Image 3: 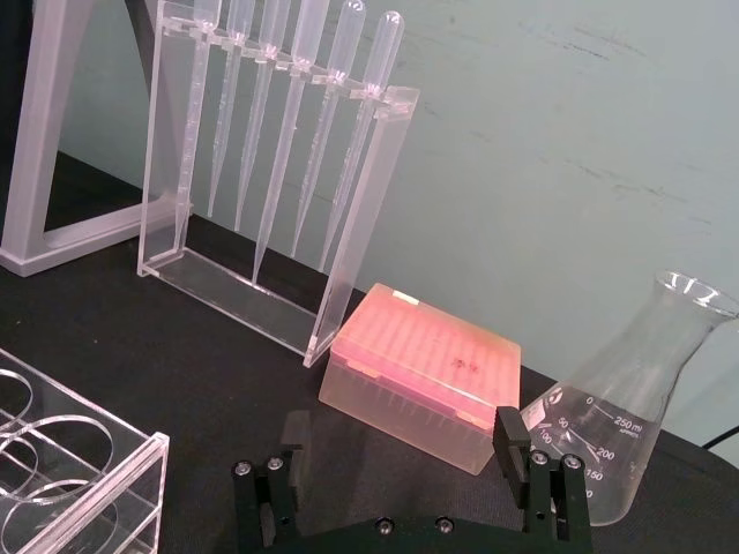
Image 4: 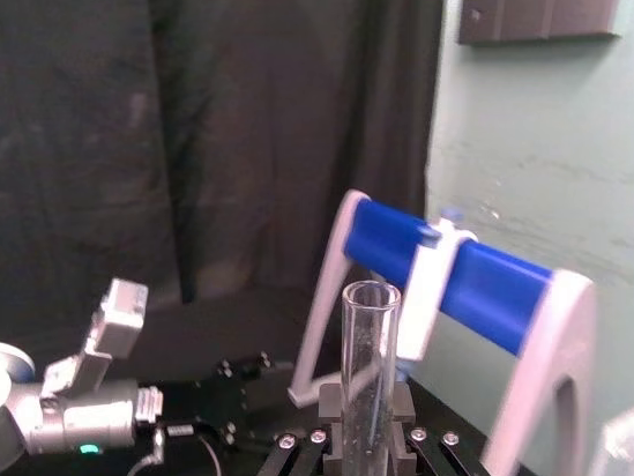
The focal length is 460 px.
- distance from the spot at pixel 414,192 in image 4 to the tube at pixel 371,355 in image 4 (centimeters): 79.1
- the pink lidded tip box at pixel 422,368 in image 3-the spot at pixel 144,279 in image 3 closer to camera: pink lidded tip box at pixel 422,368 in image 3
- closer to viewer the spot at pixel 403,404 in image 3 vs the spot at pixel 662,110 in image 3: spot at pixel 403,404 in image 3
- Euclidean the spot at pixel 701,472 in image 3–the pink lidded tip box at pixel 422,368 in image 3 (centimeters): 25.6
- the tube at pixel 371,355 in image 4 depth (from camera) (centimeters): 12.6
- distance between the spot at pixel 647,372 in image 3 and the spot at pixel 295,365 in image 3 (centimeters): 21.1
